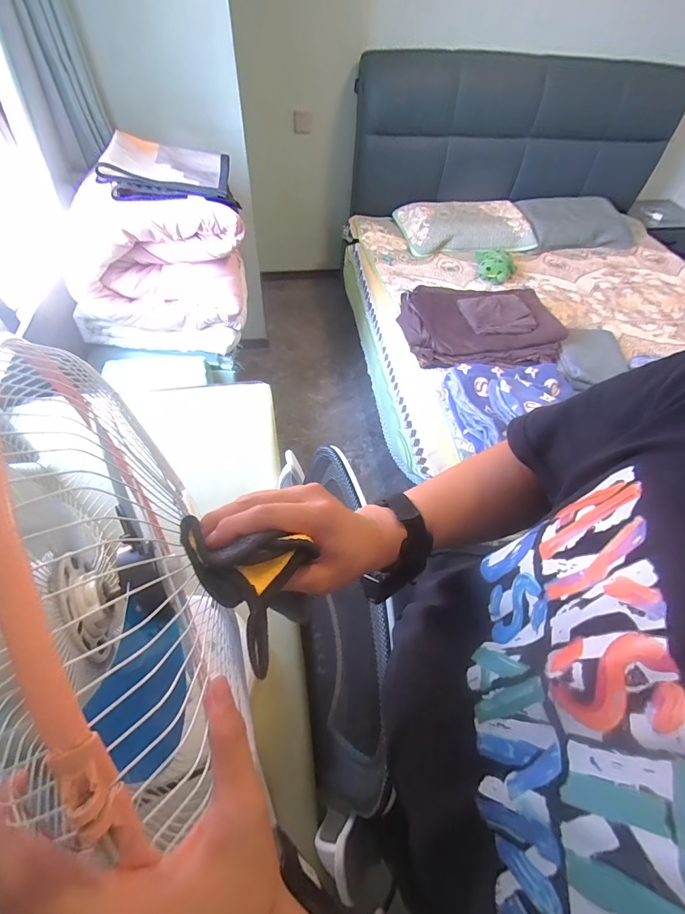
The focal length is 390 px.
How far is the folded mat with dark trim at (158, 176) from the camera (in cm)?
114.1
